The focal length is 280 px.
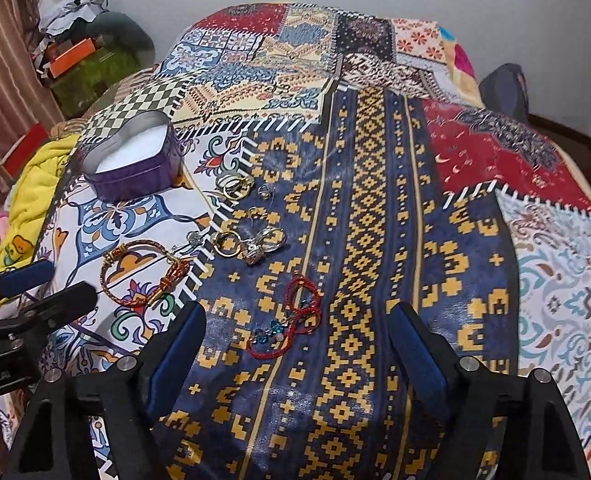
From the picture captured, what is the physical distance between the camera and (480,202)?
0.444ft

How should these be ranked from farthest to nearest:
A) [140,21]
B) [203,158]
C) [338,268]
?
[140,21]
[203,158]
[338,268]

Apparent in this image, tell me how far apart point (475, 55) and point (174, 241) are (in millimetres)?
1648

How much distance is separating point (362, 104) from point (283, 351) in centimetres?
21.4

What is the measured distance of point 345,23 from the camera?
21.28 inches

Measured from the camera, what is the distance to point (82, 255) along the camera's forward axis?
0.17 m

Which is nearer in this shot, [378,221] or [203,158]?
[378,221]

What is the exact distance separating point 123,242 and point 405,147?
23.7 centimetres

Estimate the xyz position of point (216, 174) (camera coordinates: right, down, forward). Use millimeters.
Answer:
(-68, -56, 231)

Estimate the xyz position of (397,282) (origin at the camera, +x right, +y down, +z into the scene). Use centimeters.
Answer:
(5.1, 2.1, 13.3)

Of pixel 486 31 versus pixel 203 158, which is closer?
pixel 203 158

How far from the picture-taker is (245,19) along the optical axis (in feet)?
1.84

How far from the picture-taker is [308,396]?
11.5 centimetres

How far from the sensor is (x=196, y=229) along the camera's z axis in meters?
0.19

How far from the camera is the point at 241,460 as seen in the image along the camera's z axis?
0.09m

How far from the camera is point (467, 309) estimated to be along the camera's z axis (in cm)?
10.2

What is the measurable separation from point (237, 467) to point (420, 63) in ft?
2.36

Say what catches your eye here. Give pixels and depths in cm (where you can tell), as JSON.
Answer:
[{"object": "bedspread", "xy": [395, 253], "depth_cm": 15.3}, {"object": "red cord bracelet", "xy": [298, 319]}]
